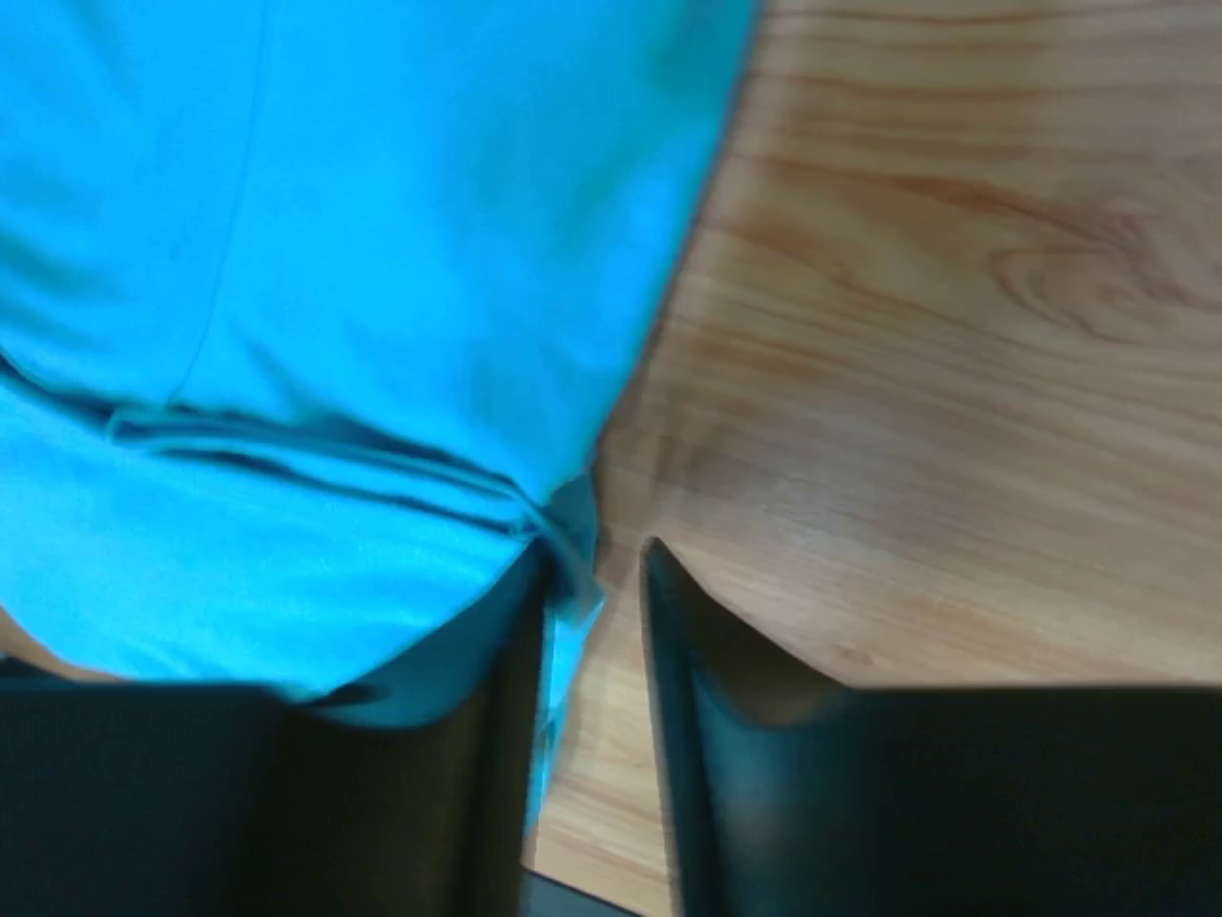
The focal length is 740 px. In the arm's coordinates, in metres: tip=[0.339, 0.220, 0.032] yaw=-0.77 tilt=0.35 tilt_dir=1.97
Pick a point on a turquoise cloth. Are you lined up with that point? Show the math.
Turquoise cloth: at (337, 256)
Going straight down, the gripper lands at: (619, 507)
Gap right in the picture: about -0.046 m
Gap up in the picture: about 0.057 m
Picture right, in the arm's axes = (cos(yaw), sin(yaw)) = (cos(-0.77), sin(-0.77)) = (0.718, -0.696)
Picture up, in the arm's axes = (-sin(yaw), cos(yaw)) = (0.696, 0.718)
Move = gap right * picture right + gap up * picture up = -0.046 * (0.718, -0.696) + 0.057 * (0.696, 0.718) = (0.007, 0.073) m
New position = tip + move = (0.339, 0.220) + (0.007, 0.073) = (0.346, 0.293) m
Distance to move = sqrt(0.007^2 + 0.073^2) = 0.073 m
Lined up (within 0.02 m)? 0.073 >= 0.02, so no
